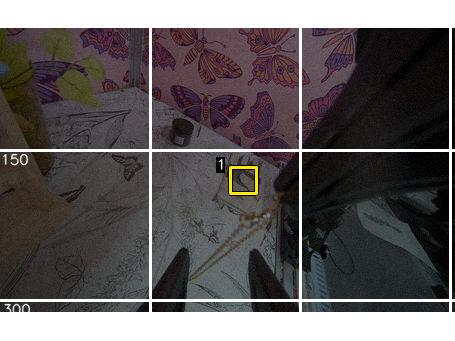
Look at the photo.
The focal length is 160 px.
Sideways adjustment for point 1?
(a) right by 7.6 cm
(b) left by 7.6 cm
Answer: a
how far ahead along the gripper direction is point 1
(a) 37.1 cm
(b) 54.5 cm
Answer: a
